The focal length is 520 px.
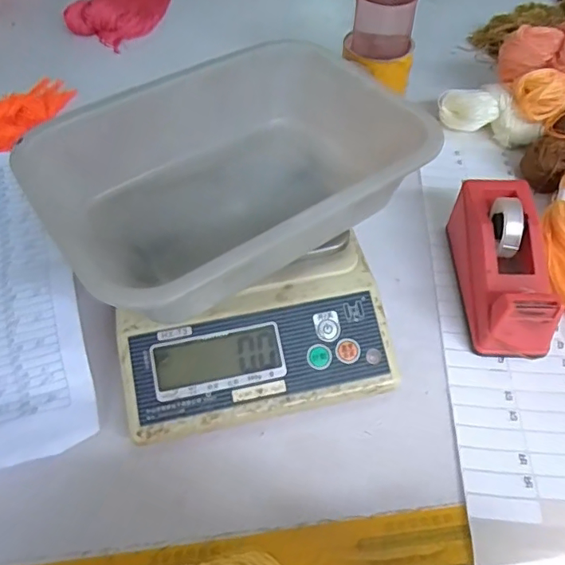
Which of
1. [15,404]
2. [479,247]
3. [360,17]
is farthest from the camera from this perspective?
[360,17]

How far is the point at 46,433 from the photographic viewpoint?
1.262 feet

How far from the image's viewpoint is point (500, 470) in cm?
37.5

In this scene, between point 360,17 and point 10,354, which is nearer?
point 10,354

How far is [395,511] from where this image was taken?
36.1 centimetres

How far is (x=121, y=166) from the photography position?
440 millimetres

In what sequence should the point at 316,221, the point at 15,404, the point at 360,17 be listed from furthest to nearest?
1. the point at 360,17
2. the point at 15,404
3. the point at 316,221

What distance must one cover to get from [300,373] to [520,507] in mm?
176

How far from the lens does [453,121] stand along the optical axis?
607 millimetres

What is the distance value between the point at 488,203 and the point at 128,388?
1.100 feet

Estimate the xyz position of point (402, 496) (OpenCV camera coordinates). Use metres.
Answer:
(0.085, 0.151, 0.369)

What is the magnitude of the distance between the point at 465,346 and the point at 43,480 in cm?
34.5

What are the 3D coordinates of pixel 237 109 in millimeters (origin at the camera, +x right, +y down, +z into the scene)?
(-42, -159, 478)

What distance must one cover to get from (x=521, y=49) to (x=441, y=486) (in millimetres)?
483

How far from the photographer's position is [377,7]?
558mm

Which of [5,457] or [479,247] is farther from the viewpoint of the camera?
[479,247]

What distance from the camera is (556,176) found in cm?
53.4

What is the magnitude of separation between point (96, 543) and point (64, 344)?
0.148 meters

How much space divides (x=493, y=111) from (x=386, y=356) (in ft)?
1.143

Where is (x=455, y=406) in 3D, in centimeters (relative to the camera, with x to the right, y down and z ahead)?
(13.5, 9.7, 40.6)

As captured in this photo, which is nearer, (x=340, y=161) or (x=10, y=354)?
(x=10, y=354)

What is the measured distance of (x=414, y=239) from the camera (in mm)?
515

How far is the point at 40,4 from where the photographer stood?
0.810 m
